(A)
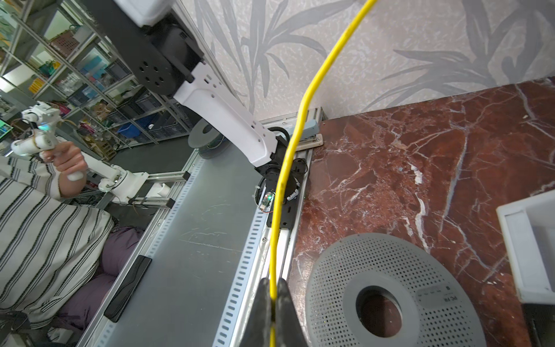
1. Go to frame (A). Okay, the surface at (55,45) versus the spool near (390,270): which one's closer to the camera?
The spool near (390,270) is closer to the camera.
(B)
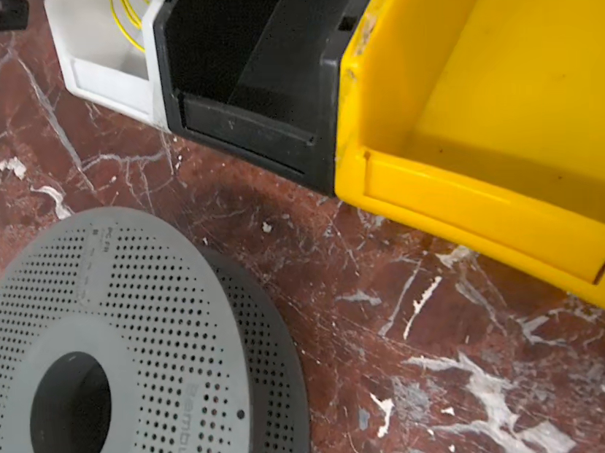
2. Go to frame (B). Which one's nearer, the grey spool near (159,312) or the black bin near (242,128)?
Looks like the grey spool.
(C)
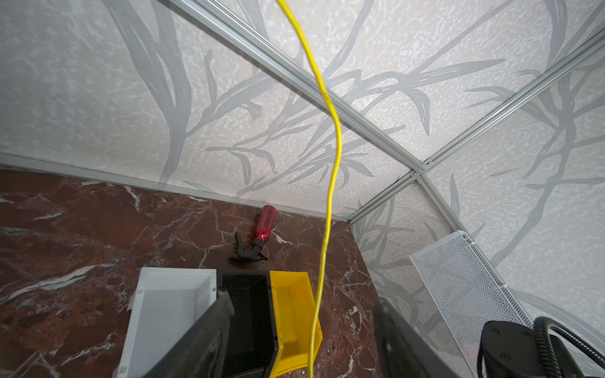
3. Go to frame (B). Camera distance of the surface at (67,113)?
Around 398 mm.
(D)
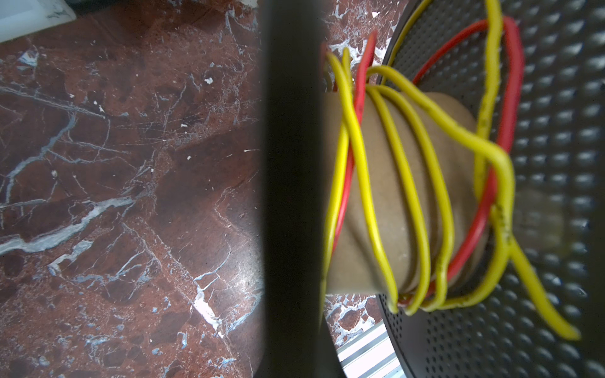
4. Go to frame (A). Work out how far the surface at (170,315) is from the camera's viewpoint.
I'd say 472 mm.
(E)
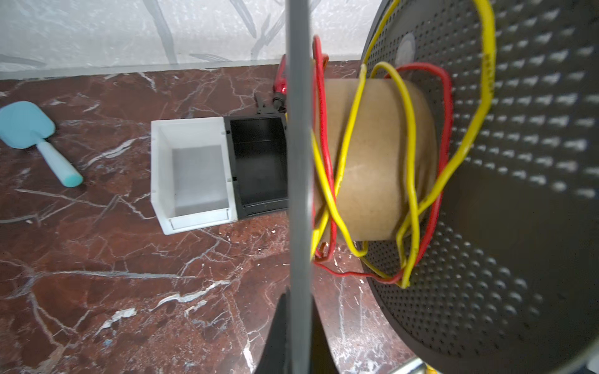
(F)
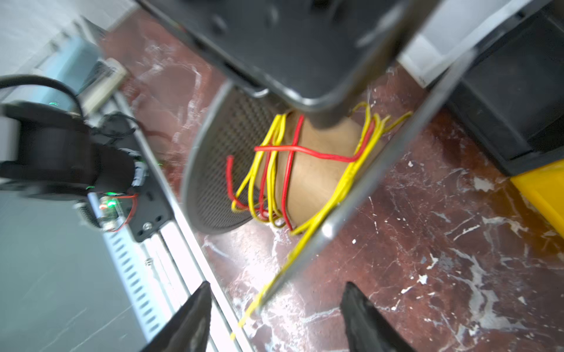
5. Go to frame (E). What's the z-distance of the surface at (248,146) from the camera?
475 mm.
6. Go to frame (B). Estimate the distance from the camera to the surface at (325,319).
The surface at (325,319) sits about 264 mm away.
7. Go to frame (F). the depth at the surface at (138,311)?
Somewhere near 289 mm.
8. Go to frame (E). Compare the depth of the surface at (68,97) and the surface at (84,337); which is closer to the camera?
The surface at (84,337) is in front.
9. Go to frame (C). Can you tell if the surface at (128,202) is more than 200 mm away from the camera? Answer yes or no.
Yes
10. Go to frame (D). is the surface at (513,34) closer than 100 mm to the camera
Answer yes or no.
Yes
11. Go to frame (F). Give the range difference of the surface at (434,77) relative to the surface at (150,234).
My estimate is -78 mm.
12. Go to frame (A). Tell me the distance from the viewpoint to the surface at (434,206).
Around 357 mm.
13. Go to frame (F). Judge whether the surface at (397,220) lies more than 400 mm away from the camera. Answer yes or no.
No
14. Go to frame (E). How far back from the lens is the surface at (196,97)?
494 mm or so.
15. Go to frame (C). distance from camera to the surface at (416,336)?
Its depth is about 69 mm.
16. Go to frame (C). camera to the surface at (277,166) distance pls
It's 630 mm away.
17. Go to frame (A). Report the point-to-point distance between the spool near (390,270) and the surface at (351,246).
Close to 59 mm.
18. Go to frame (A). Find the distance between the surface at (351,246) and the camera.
Looks like 317 mm.
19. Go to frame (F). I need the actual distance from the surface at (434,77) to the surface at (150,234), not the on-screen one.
About 413 mm, straight-line.
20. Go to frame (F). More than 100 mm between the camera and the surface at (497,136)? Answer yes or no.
Yes
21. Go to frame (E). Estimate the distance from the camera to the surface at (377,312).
It's about 414 mm away.
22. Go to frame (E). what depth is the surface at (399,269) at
It's roughly 101 mm from the lens.
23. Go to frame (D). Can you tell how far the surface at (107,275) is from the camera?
Depth: 181 mm.
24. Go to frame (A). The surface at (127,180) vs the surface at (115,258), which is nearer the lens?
That would be the surface at (115,258).
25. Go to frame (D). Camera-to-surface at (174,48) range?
Roughly 176 mm from the viewpoint.
